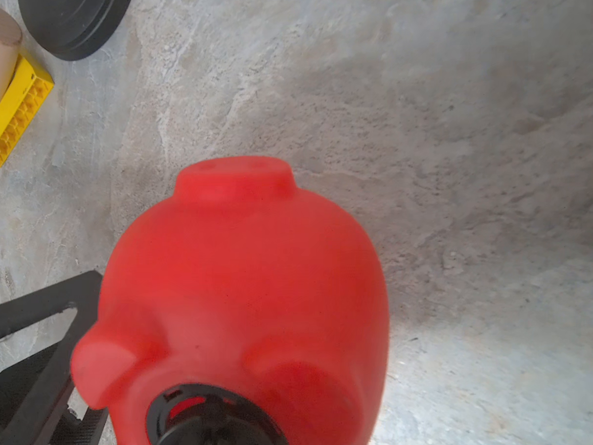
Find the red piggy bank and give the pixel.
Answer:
[244,297]

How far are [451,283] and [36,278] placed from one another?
0.302 meters

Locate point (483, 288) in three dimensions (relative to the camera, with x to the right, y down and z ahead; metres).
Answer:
(0.076, 0.027, 0.161)

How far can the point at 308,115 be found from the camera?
18.5cm

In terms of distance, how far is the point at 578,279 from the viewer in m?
0.154

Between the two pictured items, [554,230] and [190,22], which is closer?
[554,230]

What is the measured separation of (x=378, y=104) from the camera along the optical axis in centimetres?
17.6

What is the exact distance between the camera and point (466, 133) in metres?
0.167

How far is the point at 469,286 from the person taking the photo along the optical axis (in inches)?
6.38

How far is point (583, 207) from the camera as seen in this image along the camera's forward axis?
15.5cm

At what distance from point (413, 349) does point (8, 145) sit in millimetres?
340

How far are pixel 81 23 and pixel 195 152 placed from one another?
0.396 feet

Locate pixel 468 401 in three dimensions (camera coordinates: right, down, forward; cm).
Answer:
(7.3, 7.4, 16.0)

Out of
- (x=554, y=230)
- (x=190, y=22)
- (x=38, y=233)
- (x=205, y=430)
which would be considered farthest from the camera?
(x=38, y=233)

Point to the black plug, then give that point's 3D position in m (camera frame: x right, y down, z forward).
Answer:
(168, 441), at (-0.031, 0.050, 0.071)

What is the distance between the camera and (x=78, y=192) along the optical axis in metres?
0.230

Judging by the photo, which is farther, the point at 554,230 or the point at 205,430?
the point at 554,230

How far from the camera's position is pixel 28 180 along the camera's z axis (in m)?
0.246

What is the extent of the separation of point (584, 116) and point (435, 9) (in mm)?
70
